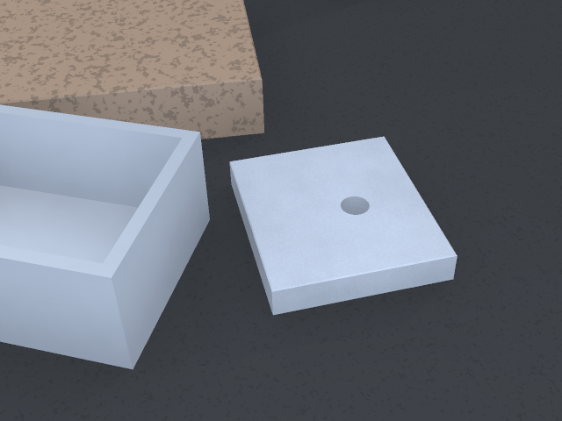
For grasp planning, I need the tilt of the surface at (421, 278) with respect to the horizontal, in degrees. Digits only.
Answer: 90
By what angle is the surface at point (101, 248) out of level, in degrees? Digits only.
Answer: 0
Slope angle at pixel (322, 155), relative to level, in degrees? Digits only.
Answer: 0
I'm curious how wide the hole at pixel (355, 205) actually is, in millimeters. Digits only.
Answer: 12
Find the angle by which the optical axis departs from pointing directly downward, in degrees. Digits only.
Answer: 50
